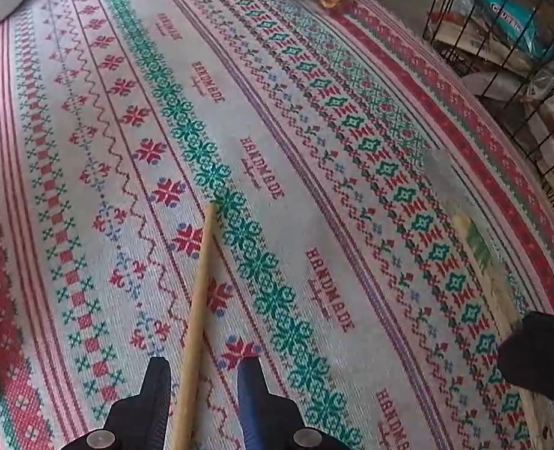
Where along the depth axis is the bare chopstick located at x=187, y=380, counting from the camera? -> About 13.5 cm
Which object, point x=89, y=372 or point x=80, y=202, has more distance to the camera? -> Point x=80, y=202
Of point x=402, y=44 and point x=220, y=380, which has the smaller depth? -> Point x=220, y=380
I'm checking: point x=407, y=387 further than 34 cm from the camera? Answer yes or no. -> No
